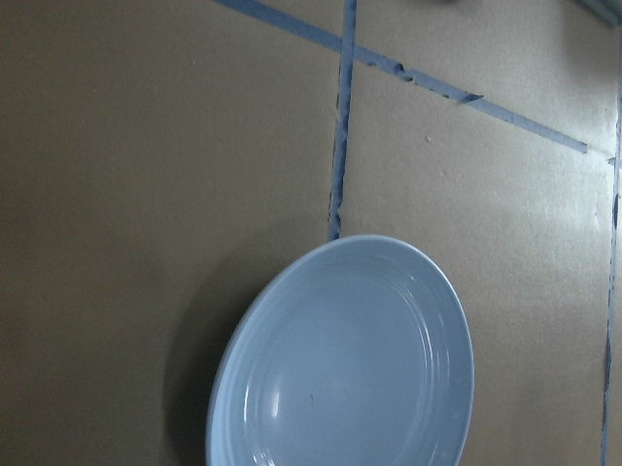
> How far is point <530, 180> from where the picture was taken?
41.1 cm
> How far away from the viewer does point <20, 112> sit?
19.1 cm
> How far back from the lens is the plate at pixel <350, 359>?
28.8 cm
